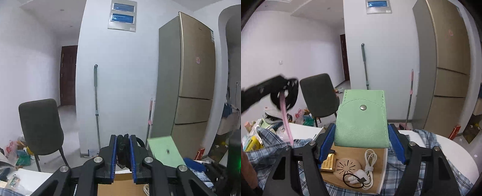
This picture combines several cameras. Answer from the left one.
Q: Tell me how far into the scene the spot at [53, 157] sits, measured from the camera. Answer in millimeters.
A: 1225 millimeters
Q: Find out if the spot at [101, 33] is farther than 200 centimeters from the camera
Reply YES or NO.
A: NO
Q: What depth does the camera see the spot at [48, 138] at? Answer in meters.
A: 0.798 meters
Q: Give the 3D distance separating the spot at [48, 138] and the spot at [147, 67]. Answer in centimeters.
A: 128.0 centimeters
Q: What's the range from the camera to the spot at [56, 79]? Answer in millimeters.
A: 3314 millimeters
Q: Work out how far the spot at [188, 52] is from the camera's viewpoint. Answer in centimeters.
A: 77.7 centimeters
